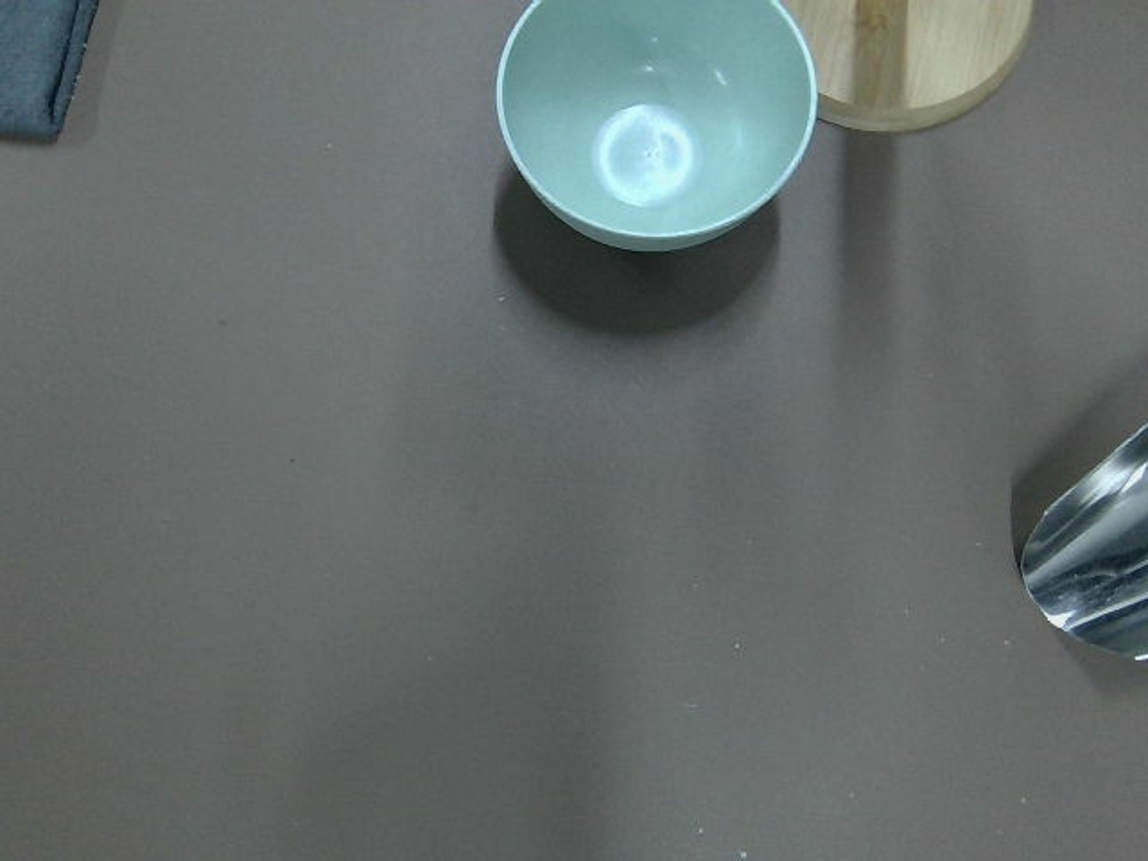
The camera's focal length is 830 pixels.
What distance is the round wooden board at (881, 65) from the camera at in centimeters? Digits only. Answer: 39.8
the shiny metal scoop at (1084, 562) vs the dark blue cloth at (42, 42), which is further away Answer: dark blue cloth
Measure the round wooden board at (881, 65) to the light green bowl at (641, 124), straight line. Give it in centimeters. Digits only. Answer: 12.0
